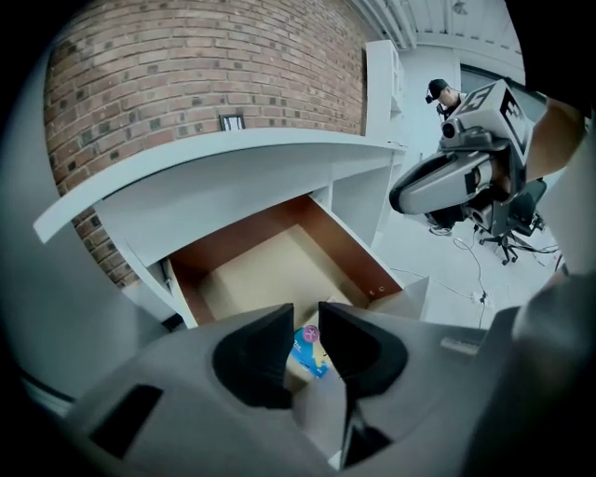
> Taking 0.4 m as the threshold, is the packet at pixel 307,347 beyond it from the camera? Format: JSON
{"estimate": false}
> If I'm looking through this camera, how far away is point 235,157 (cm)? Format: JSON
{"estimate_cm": 12.6}
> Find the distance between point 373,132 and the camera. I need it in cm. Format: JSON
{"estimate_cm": 116.3}
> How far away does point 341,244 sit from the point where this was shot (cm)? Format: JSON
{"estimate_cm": 30.0}
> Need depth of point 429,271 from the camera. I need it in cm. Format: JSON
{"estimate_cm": 77.0}
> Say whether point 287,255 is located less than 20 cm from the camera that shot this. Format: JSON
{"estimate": false}
